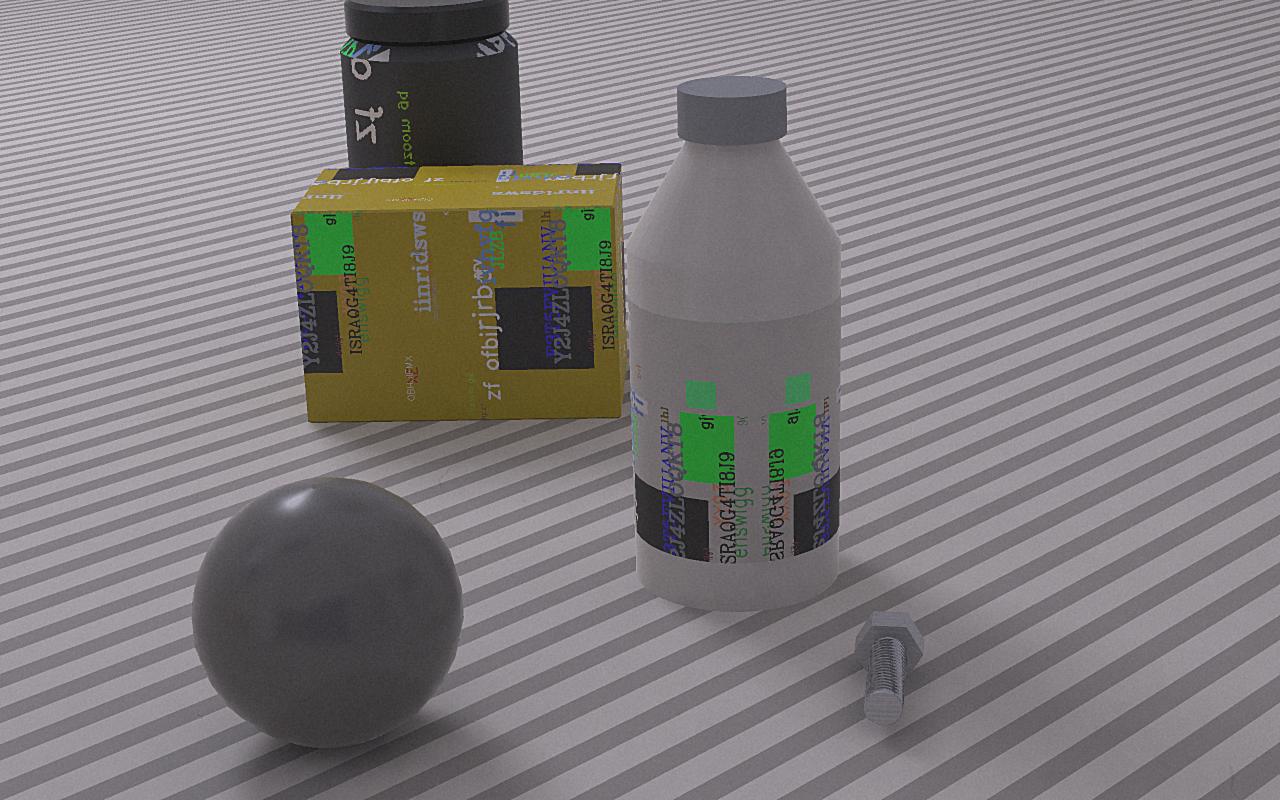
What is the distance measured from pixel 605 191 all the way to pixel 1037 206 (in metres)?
0.340

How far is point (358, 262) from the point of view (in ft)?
2.359

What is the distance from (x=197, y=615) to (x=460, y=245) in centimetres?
24.5

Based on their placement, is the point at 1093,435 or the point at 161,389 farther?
the point at 161,389

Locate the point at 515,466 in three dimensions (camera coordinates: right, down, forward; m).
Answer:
(-0.042, 0.022, 0.695)

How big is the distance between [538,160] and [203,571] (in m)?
0.646

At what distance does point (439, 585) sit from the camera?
0.499 metres

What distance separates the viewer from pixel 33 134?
1.220 metres

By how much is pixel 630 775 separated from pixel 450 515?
17.5cm

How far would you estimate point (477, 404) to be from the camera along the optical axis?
735mm

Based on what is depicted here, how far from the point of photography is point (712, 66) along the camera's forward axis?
4.479ft

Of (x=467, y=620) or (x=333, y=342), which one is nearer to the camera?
(x=467, y=620)

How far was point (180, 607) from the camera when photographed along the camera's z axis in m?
0.597

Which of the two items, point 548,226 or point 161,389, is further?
point 161,389

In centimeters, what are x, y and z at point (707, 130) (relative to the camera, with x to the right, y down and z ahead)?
(1.8, -7.2, 55.5)

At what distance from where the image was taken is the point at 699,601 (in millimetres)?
586

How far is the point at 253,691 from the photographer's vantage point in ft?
1.605

